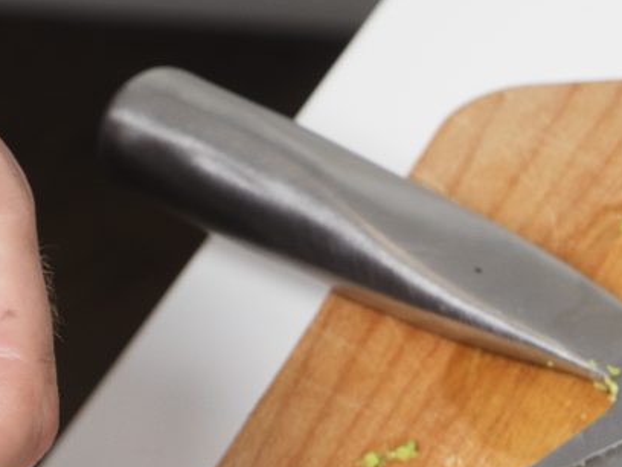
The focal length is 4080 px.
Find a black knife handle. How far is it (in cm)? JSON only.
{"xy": [357, 225], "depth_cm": 72.4}
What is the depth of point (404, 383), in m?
0.727
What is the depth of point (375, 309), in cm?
74.2
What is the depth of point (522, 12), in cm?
83.1
